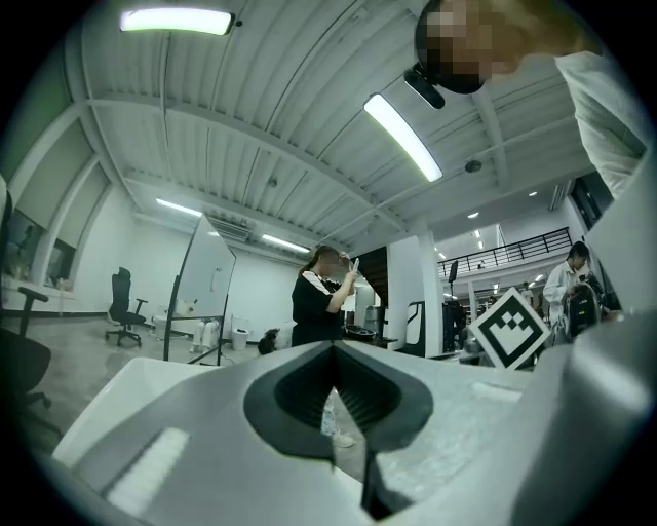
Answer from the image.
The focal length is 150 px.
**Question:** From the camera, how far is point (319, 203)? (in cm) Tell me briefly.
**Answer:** Point (319, 203) lies at roughly 261 centimeters from the camera.

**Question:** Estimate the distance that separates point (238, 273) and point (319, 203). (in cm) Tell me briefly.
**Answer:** From point (238, 273) to point (319, 203) it is 277 centimeters.

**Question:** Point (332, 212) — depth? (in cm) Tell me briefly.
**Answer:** Point (332, 212) appears at a camera distance of 281 centimeters.

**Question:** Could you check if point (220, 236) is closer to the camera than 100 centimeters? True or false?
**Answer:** false

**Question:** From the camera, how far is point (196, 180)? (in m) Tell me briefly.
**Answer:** Measured from the camera, point (196, 180) is 1.97 meters away.

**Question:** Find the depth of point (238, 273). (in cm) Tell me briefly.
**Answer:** The range from the camera to point (238, 273) is 368 centimeters.

